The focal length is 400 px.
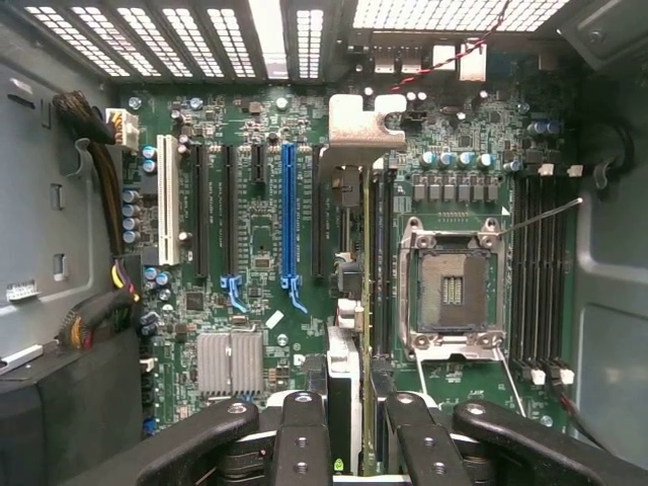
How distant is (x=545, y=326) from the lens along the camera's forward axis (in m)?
0.28

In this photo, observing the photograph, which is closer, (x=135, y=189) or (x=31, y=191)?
(x=31, y=191)

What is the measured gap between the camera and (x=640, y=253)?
237 mm

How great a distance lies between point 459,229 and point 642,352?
0.13 metres

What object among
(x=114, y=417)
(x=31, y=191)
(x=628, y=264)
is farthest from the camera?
(x=628, y=264)

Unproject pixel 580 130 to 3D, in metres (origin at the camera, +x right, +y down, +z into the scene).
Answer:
(0.183, -0.084, 0.281)

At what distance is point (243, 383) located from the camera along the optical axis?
0.27m

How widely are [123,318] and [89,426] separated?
66 mm

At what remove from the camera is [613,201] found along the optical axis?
259 millimetres

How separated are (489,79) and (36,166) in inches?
11.12

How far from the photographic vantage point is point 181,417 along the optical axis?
0.28 meters

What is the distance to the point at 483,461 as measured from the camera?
0.307 feet

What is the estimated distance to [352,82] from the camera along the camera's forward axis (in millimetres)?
274

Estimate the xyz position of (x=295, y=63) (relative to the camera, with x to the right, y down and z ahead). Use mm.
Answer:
(-17, -111, 238)

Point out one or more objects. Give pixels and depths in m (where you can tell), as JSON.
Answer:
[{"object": "motherboard", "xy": [254, 254], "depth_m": 0.278}, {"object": "gpu", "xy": [350, 305]}]

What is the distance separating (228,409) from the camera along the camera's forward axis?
0.323ft

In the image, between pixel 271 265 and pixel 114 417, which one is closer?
pixel 114 417

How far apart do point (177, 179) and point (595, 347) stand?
30.7 cm
